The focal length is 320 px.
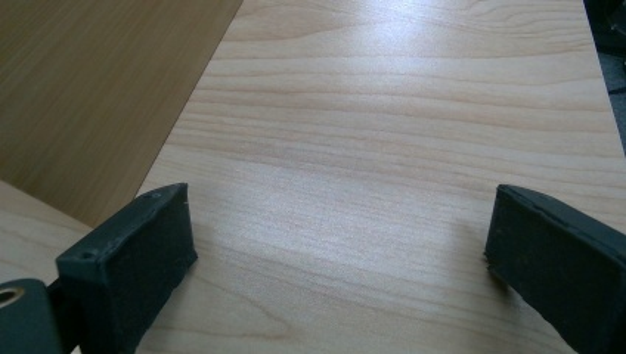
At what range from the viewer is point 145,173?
0.359ft

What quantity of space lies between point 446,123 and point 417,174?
2.6 centimetres

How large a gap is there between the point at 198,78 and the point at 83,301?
0.097m

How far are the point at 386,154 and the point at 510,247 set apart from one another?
1.97 inches

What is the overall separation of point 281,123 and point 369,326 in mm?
75

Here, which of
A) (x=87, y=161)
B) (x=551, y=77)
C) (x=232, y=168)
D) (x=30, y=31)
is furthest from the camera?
(x=551, y=77)

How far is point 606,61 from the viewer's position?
1091mm

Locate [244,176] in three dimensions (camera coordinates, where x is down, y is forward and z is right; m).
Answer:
(0.000, 0.110, -0.023)

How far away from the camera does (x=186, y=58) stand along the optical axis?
0.391 feet

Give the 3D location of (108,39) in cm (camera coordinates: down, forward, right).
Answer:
(-3.6, 8.3, -5.3)

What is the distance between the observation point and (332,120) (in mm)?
121

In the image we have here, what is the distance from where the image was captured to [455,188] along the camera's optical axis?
0.355ft

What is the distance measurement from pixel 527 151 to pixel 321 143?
2.94 inches

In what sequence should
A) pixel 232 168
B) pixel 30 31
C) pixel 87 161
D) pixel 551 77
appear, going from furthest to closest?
pixel 551 77
pixel 232 168
pixel 87 161
pixel 30 31

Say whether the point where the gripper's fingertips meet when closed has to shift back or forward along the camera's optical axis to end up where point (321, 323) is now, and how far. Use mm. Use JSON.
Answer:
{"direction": "back", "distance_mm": 23}

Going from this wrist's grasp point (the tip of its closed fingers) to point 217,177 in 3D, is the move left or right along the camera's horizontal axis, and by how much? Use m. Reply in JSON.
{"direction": "left", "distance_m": 0.041}

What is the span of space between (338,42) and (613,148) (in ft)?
0.368

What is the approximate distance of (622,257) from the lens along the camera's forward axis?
54 mm

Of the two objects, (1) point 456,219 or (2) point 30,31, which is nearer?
(2) point 30,31

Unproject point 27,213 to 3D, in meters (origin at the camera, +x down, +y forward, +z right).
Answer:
(0.012, 0.104, -0.093)

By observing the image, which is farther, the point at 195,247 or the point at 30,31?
the point at 195,247

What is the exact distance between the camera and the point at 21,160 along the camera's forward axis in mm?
68

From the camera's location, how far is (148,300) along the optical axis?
0.217 feet

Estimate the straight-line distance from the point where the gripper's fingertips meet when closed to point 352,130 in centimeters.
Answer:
2.5

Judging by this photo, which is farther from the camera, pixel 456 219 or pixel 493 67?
pixel 493 67

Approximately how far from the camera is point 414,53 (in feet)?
0.450

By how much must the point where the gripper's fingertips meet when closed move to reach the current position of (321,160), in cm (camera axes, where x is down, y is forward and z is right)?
(-1.2, 0.1, -0.6)
